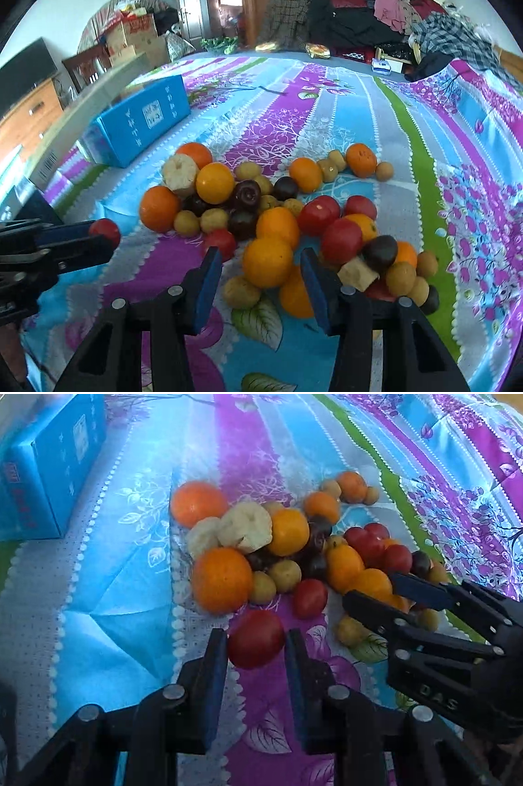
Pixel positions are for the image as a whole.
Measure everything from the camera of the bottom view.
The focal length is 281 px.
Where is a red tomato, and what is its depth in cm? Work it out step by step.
Location: (256, 639)
Edges: (232, 663), (278, 616)
Size in pixels = sqrt((278 - 232)^2 + (663 - 616)^2) = 66 px
Real size: about 2.8 cm
Distance = focal length * real size / size in pixels = 281 * 2.8 / 66 = 11.9 cm
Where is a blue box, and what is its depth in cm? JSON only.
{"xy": [47, 465], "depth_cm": 13.7}
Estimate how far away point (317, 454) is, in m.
0.37
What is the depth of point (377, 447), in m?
0.45
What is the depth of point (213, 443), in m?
0.30
